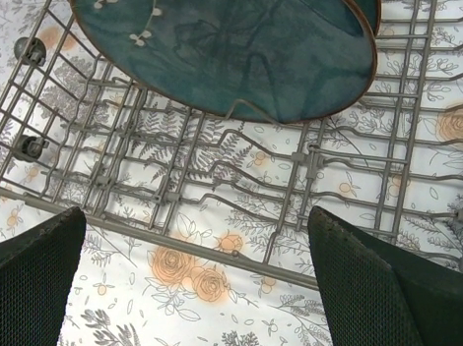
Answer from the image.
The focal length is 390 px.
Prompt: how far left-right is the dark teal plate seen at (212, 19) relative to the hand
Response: Right by 9 millimeters.

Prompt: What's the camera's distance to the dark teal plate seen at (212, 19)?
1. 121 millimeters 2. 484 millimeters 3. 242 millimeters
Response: 3

